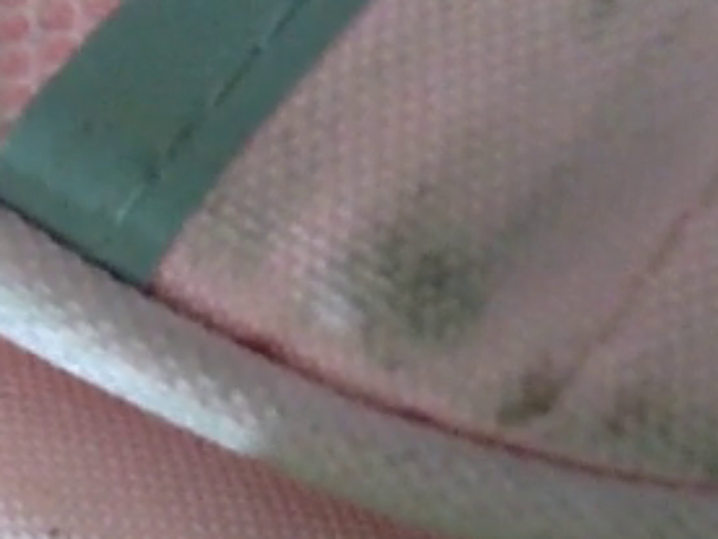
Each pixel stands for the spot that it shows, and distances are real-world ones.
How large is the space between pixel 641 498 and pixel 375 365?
1.8 centimetres

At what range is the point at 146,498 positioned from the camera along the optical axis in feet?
0.20

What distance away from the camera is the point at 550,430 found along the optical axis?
0.205 feet

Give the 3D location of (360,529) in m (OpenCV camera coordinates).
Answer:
(0.000, 0.017, 0.064)

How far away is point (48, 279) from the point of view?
0.06 metres

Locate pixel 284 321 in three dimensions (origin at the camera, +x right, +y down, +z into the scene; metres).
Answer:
(-0.005, 0.003, 0.062)

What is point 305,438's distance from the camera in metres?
0.06

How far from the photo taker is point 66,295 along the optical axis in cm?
6.0

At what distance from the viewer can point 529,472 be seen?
0.06 metres

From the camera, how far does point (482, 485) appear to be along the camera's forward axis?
0.06 metres

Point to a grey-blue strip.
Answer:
[230,6]

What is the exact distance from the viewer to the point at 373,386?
6.2 cm
